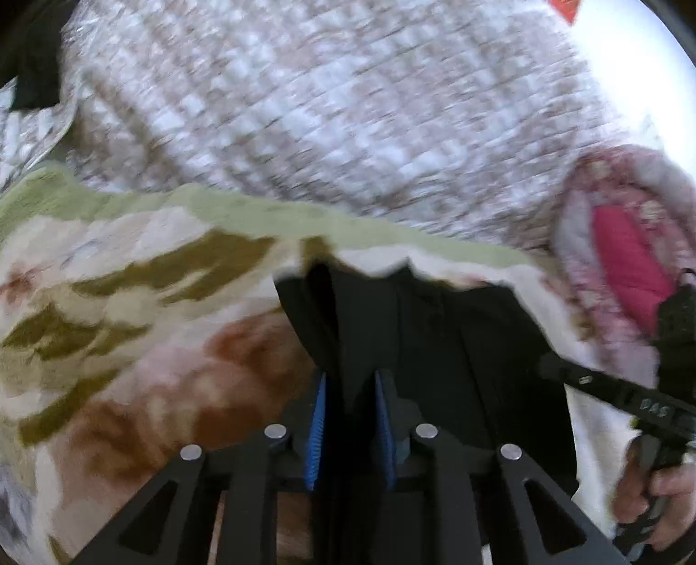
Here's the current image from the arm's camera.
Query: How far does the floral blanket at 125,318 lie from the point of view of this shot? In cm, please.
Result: Around 14.9cm
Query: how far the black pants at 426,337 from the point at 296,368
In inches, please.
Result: Around 3.4in
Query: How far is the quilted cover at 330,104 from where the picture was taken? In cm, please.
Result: Around 28.6cm
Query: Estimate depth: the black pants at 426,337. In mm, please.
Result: Around 169mm
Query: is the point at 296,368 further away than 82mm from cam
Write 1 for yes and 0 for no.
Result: 1
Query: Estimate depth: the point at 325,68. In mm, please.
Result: Around 265mm
